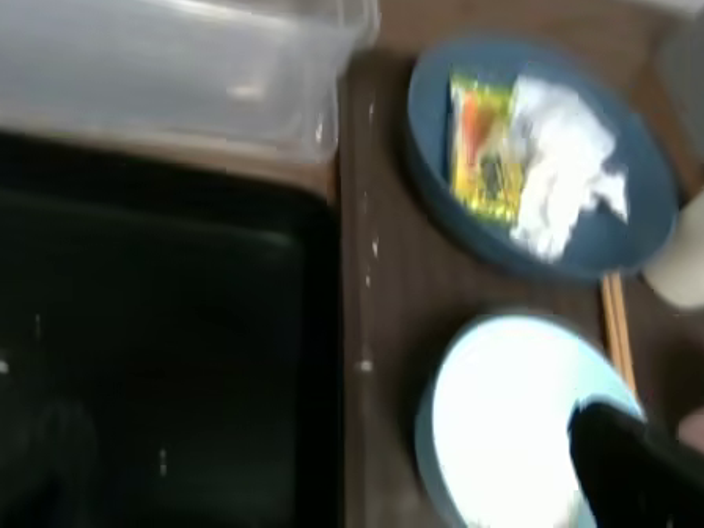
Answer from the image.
Can you tell me the distance from the gripper's fingers to the white tissue @ (569,142)?
a. 65.3 centimeters b. 17.6 centimeters c. 33.9 centimeters
c
